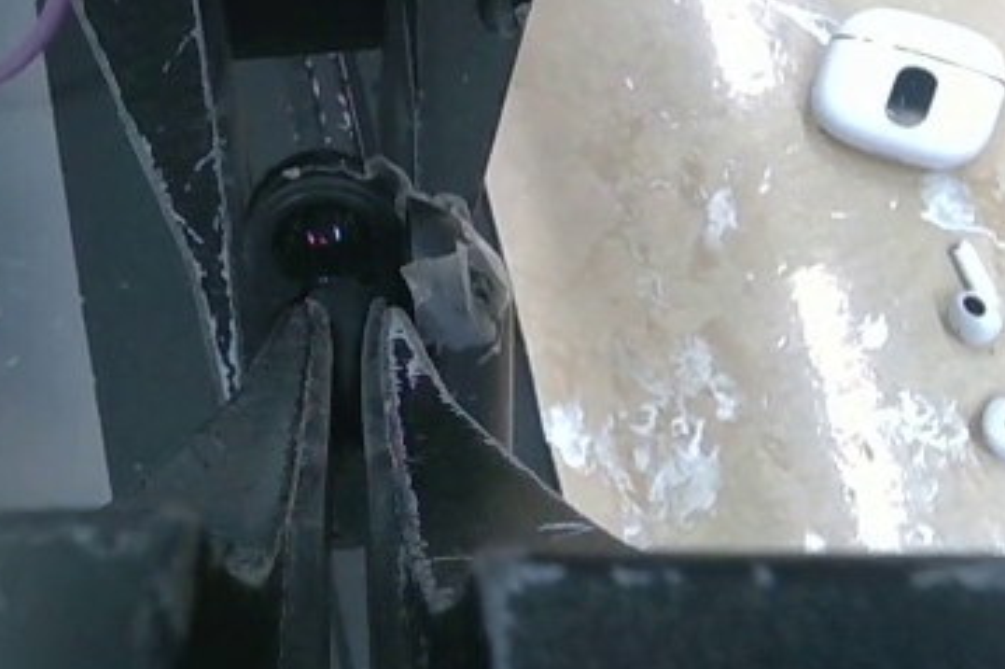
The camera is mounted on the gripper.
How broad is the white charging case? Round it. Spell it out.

Five centimetres

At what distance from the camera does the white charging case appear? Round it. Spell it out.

Thirty-three centimetres

